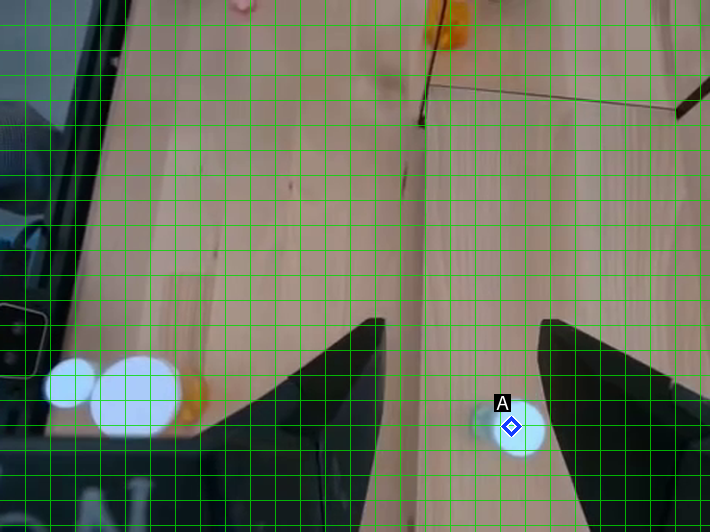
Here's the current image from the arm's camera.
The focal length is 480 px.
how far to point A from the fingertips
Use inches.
5.8
